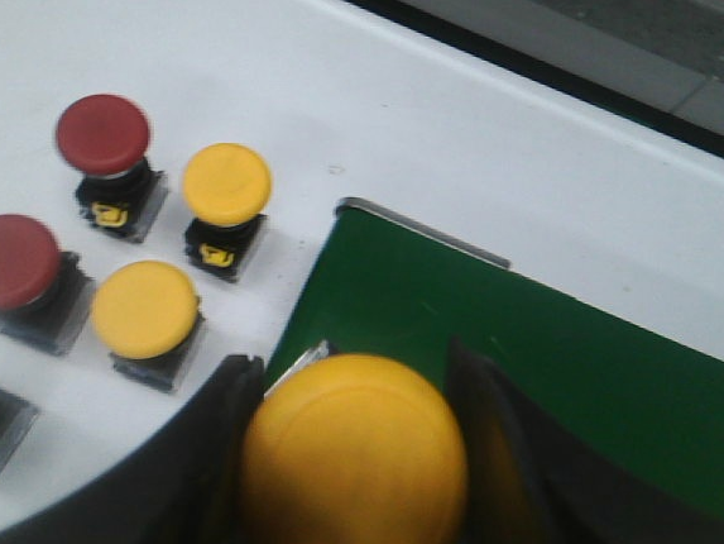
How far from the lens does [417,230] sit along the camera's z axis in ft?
0.893

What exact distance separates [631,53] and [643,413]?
0.216m

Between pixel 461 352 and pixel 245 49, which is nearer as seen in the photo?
pixel 461 352

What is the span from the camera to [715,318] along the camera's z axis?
1.199 ft

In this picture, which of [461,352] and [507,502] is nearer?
[507,502]

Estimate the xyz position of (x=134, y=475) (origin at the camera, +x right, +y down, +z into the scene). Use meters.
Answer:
(-0.026, 0.023, 0.073)

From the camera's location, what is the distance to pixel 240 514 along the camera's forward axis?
3.67 inches

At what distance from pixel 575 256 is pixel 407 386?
0.940 ft

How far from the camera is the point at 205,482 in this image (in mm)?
72

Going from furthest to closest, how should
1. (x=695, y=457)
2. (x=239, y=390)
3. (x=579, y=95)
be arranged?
(x=579, y=95), (x=695, y=457), (x=239, y=390)

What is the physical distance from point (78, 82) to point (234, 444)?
0.324m

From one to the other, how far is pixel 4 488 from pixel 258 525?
0.238 meters

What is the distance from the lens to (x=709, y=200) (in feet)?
1.294

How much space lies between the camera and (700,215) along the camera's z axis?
38.9cm

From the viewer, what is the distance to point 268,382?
0.244 m

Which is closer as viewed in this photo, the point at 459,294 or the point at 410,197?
the point at 459,294

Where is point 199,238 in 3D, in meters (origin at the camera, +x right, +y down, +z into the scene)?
(-0.077, -0.016, 0.292)

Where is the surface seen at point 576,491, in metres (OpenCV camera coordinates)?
(0.023, 0.024, 0.069)

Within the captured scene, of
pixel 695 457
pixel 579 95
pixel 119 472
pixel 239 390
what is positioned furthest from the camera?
pixel 579 95

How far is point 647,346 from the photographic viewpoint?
0.273 m

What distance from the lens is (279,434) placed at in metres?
0.097

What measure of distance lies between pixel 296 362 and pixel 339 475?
0.148 meters

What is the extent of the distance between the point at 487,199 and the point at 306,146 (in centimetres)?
11.0
